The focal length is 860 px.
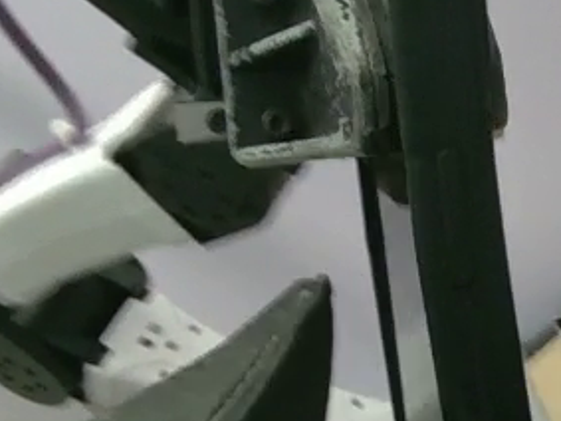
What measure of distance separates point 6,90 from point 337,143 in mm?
709

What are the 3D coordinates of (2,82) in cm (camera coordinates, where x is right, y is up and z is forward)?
(-23.5, 11.2, 80.7)

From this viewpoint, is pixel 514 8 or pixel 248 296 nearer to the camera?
pixel 514 8

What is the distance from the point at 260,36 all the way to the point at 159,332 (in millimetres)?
364

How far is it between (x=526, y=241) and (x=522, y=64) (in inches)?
6.60

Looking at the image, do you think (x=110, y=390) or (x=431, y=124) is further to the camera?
(x=110, y=390)

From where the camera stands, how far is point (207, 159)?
0.348 meters

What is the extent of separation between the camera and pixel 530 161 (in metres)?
0.750

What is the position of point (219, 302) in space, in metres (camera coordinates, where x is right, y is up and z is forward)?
(-0.053, -0.084, 0.820)

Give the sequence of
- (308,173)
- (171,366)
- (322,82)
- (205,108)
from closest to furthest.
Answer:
(322,82) < (205,108) < (171,366) < (308,173)

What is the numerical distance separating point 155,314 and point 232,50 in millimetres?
366

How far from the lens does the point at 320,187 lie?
771 millimetres

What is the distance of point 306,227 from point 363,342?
0.434 ft

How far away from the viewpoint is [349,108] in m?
0.140

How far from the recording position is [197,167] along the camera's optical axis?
1.160 ft

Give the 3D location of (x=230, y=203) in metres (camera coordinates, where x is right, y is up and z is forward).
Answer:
(-0.018, 0.003, 0.357)

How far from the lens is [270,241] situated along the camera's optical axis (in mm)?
794

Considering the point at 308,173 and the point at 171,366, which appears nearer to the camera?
the point at 171,366

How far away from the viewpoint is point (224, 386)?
99 mm

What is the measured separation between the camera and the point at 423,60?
0.108 metres

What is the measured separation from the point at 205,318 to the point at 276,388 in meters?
0.730

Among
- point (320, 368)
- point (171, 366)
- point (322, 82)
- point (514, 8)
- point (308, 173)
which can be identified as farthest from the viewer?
point (308, 173)

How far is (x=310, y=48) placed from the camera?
0.178 meters
